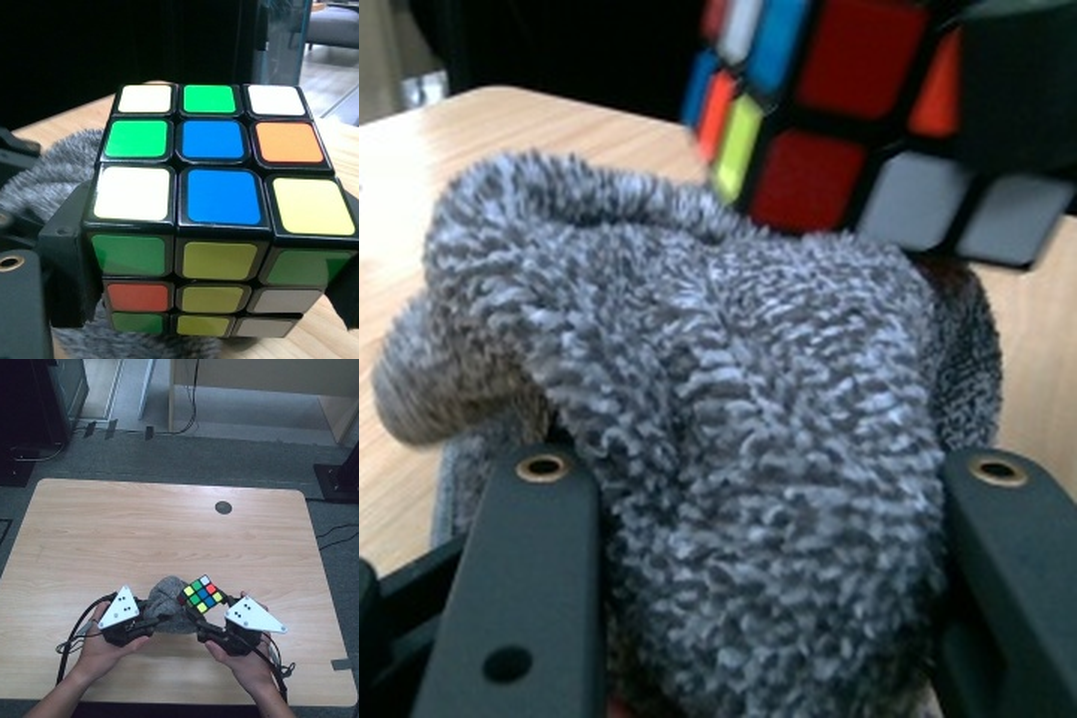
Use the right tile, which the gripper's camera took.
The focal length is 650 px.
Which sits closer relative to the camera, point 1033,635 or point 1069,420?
point 1033,635

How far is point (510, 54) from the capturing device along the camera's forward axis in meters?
1.369

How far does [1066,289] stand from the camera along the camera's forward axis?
364 millimetres

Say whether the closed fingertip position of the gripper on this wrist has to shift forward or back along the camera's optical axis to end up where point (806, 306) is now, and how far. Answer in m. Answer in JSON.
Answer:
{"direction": "back", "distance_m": 0.030}

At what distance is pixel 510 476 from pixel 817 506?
0.035 metres

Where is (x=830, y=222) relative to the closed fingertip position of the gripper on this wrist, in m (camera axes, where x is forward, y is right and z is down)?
(0.007, 0.020, -0.032)

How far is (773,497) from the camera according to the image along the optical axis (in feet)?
0.232

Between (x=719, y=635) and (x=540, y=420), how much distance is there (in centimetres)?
4.1

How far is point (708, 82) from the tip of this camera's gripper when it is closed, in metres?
0.066

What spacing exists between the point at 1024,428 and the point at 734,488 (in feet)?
0.756

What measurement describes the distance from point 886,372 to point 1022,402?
230mm

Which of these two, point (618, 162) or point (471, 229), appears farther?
point (618, 162)

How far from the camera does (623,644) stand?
73 millimetres

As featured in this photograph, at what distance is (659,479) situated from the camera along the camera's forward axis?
0.075 metres

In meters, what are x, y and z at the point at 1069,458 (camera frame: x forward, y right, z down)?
(0.258, 0.133, 0.038)

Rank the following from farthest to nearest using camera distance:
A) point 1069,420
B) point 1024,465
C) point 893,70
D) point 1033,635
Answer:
point 1069,420
point 893,70
point 1024,465
point 1033,635

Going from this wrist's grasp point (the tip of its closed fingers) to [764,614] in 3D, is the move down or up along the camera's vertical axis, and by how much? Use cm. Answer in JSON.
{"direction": "down", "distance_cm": 1.9}

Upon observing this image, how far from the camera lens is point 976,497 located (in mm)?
74

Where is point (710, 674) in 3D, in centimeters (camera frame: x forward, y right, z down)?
(6.8, -0.1, 3.3)

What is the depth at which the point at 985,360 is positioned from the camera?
0.120 metres

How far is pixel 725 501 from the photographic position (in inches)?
2.85

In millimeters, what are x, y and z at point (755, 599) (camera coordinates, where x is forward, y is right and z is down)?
(69, 4, 25)

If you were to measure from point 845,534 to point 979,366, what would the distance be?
6.2cm

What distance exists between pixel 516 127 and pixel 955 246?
1.525 feet

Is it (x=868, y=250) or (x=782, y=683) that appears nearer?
(x=782, y=683)

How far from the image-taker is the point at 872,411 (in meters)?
0.076

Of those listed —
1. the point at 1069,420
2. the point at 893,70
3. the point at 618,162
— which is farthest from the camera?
the point at 618,162
